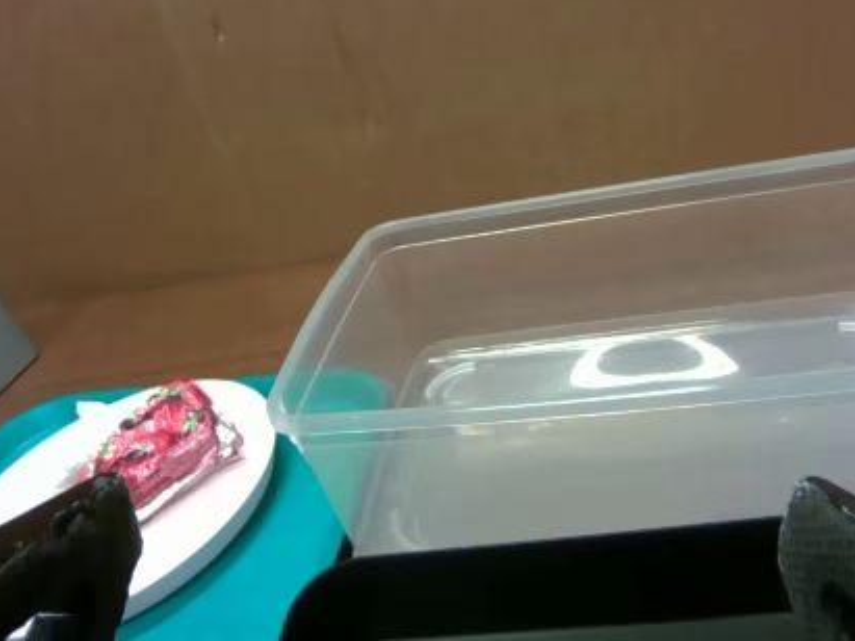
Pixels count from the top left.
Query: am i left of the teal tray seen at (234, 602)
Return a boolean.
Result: False
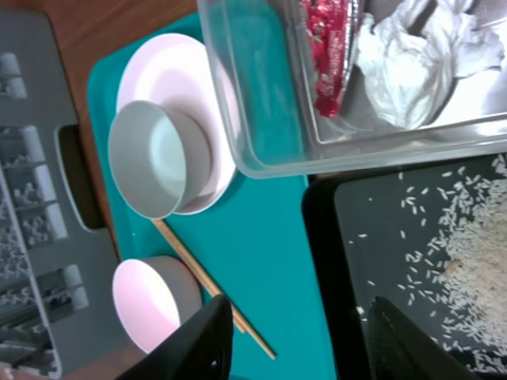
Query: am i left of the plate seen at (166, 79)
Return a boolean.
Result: False
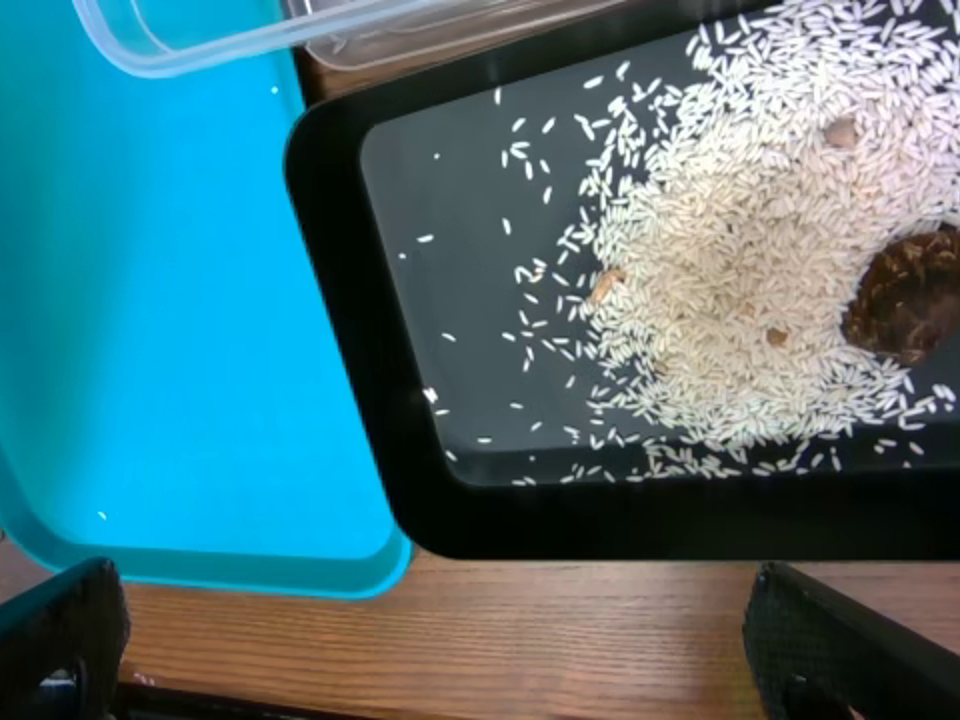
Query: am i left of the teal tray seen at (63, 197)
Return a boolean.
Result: False
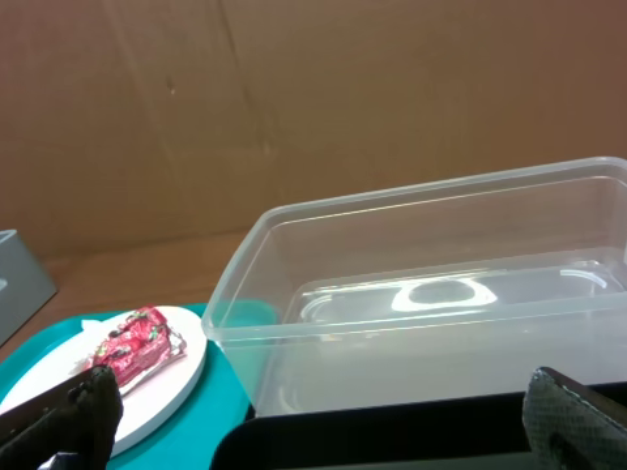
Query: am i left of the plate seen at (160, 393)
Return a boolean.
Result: False
